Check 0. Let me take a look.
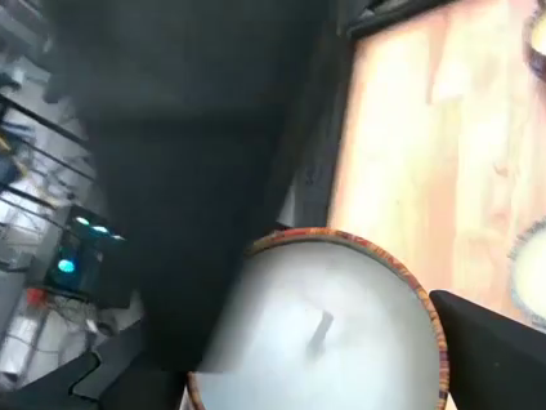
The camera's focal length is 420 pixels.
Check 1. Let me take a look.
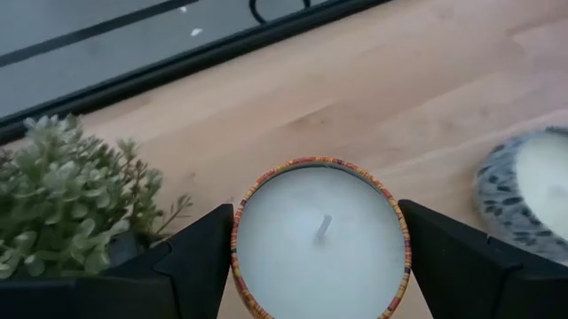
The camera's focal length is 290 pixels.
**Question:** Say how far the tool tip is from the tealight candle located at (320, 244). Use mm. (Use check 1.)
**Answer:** Around 17 mm

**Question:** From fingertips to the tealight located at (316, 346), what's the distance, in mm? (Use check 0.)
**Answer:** Around 15 mm

